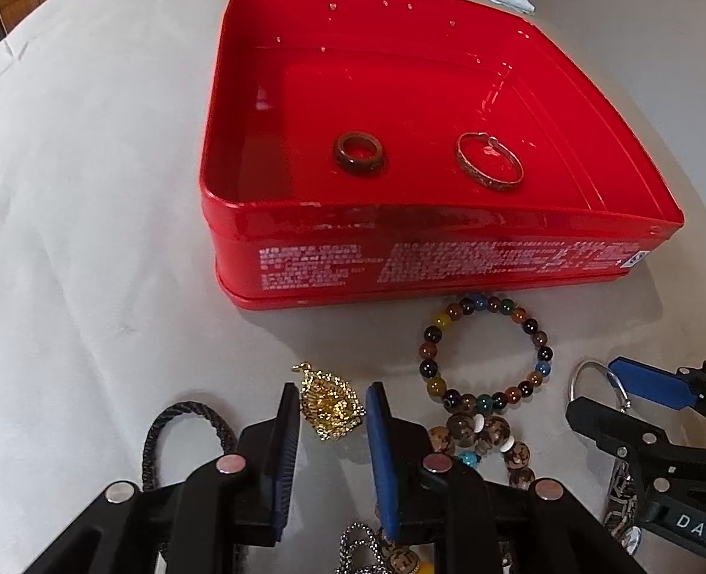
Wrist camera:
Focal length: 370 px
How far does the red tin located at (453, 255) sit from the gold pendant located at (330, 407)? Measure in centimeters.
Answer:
7.2
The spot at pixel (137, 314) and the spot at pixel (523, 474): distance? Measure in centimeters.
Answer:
17.7
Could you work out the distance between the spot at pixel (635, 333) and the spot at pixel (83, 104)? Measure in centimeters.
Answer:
41.0
